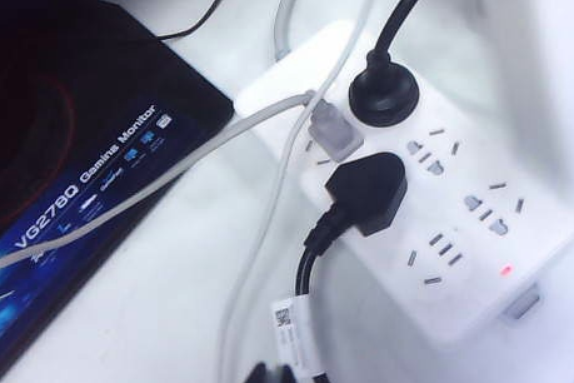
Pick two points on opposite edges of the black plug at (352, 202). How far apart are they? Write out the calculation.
Physical size ≈ 3.5 cm
Opposite edges: (338, 167), (366, 234)
Apparent size = sqrt((366 - 338)^2 + (234 - 167)^2) = 73 px
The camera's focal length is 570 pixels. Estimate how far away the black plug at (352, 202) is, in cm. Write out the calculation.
Distance = focal length * physical size / apparent size = 570 * 3.5 / 73 = 27.3 cm
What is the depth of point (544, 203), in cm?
26.5
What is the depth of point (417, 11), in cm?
37.6
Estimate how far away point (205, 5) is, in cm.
41.6
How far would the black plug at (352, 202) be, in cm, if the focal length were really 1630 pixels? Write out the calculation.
Distance = focal length * physical size / apparent size = 1630 * 3.5 / 73 = 78.2 cm
